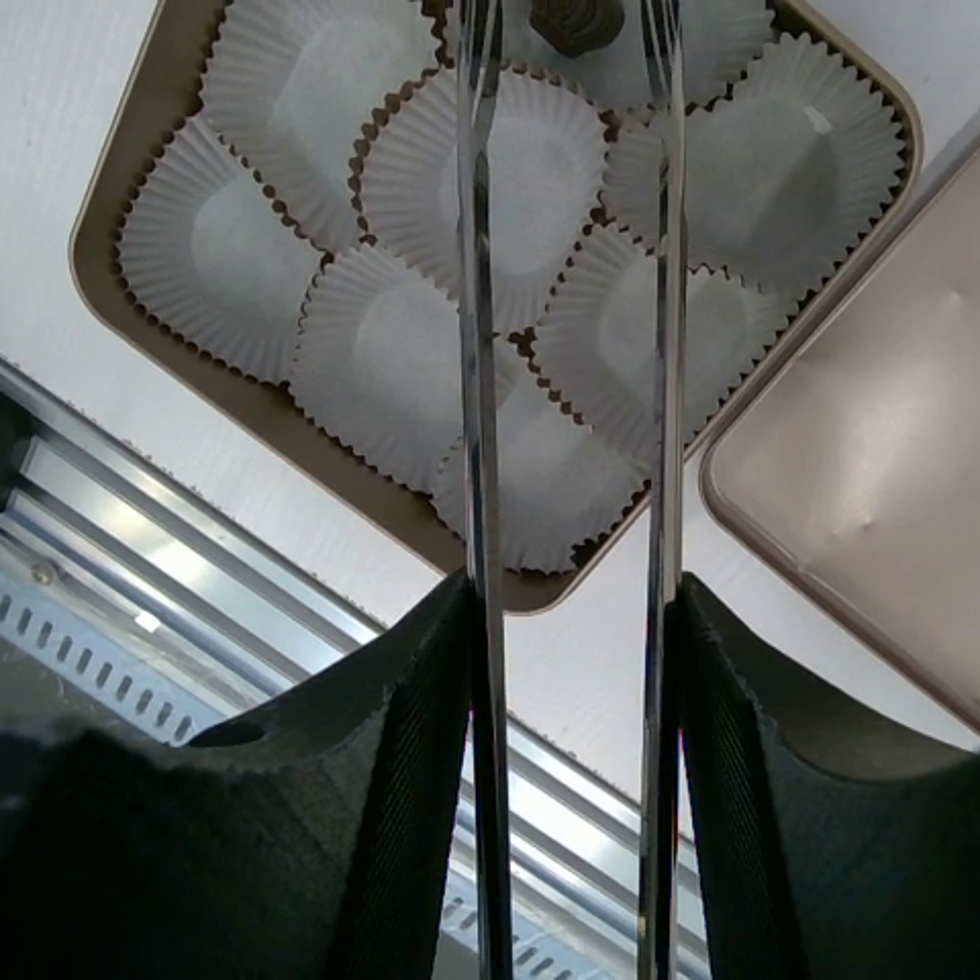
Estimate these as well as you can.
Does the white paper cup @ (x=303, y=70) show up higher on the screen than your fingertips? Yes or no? Yes.
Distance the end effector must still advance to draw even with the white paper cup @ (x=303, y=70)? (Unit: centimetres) 18.2 centimetres forward.
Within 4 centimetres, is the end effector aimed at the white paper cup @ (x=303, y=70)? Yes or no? No
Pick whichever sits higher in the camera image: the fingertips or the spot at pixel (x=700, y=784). The fingertips.
